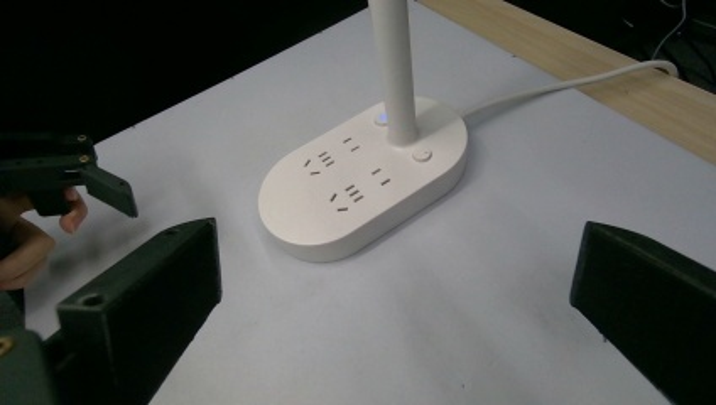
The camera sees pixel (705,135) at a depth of 0.31 m.
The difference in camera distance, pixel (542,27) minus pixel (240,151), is 0.06 m.
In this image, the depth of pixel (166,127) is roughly 0.42 m.
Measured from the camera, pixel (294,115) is 0.39 m away.
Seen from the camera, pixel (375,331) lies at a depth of 0.24 m.
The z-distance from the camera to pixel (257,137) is 0.38 m.
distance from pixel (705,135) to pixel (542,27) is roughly 0.21 m
